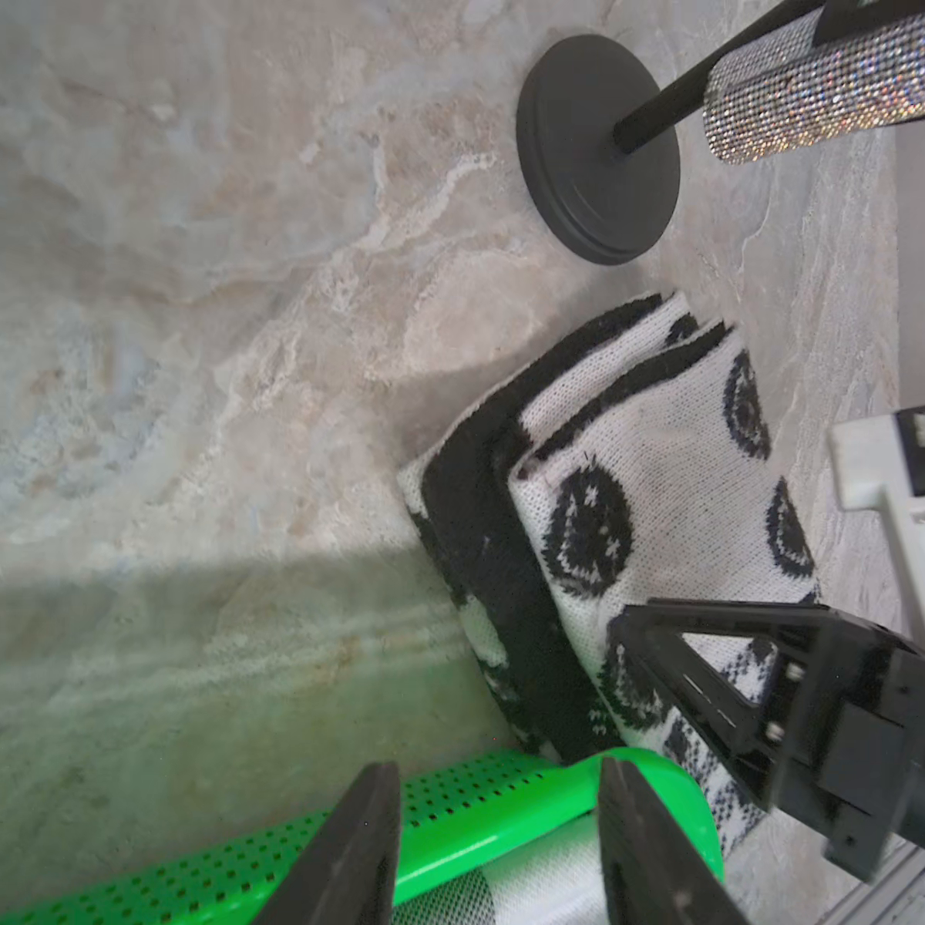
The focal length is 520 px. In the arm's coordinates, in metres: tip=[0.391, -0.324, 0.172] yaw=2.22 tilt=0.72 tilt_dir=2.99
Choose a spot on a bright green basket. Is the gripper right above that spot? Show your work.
Bright green basket: pixel (480, 807)
Spot straight below the gripper: (324, 596)
Gap right in the picture ~ 0.029 m
Gap up in the picture ~ -0.050 m
Picture right, in the arm's axes = (cos(yaw), sin(yaw)) = (cos(2.22), sin(2.22)) = (-0.605, 0.797)
Picture up, in the arm's axes = (-sin(yaw), cos(yaw)) = (-0.797, -0.605)
Move = gap right * picture right + gap up * picture up = 0.029 * (-0.605, 0.797) + (-0.050) * (-0.797, -0.605) = (0.022, 0.053) m
Goal = tip + move = (0.391, -0.324) + (0.022, 0.053) = (0.413, -0.271) m
Length of the move = sqrt(0.022**2 + 0.053**2) = 0.057 m
Lined up (within 0.02 m)? 0.057 >= 0.02, so no
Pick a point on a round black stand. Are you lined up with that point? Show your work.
Round black stand: pixel (603, 194)
Spot straight below the gripper: (324, 596)
Gap right in the picture ~ 0.143 m
Gap up in the picture ~ 0.194 m
Picture right, in the arm's axes = (cos(yaw), sin(yaw)) = (cos(2.22), sin(2.22)) = (-0.605, 0.797)
Picture up, in the arm's axes = (-sin(yaw), cos(yaw)) = (-0.797, -0.605)
Move = gap right * picture right + gap up * picture up = 0.143 * (-0.605, 0.797) + 0.194 * (-0.797, -0.605) = (-0.241, -0.003) m
Goal = tip + move = (0.391, -0.324) + (-0.241, -0.003) = (0.150, -0.327) m
Length of the move = sqrt((-0.241)**2 + (-0.003)**2) = 0.241 m
Lined up (within 0.02 m)? 0.241 >= 0.02, so no
